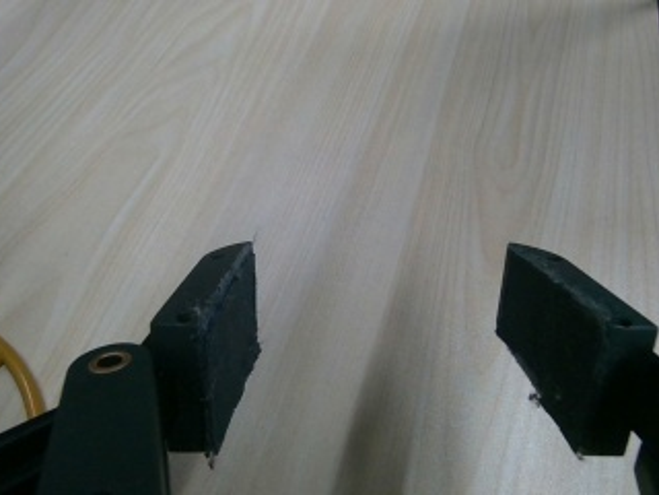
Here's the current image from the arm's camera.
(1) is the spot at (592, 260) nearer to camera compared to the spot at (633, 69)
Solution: yes
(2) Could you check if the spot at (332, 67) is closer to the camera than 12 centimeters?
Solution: no
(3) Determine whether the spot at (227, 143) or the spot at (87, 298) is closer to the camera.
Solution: That's the spot at (87, 298).
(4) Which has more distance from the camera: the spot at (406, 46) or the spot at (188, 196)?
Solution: The spot at (406, 46) is the more distant one.
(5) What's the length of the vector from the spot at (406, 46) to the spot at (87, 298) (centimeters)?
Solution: 20.5 centimeters or so.
